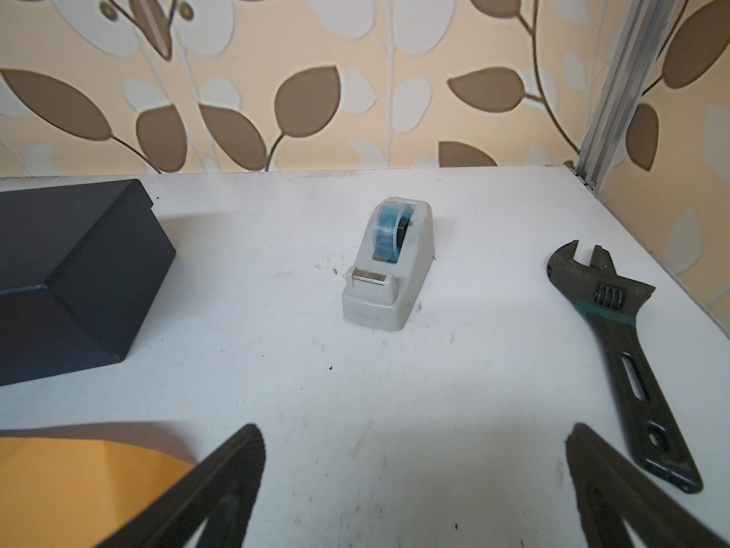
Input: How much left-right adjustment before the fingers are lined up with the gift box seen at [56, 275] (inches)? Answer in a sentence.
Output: Compared with the fingertips, the gift box seen at [56, 275] sits off to the side by 8.4 in left.
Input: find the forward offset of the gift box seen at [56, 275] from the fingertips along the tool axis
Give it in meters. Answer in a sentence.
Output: In the pointing direction, the distance still to close between the jaws and the gift box seen at [56, 275] is 0.098 m.
